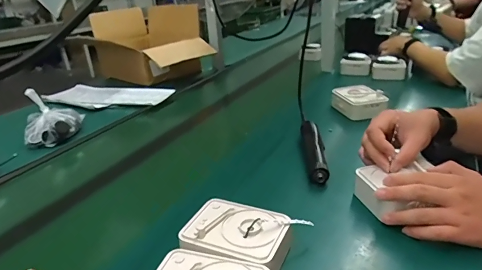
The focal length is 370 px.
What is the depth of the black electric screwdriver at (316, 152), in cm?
72.6
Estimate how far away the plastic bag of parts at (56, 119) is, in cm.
93.1
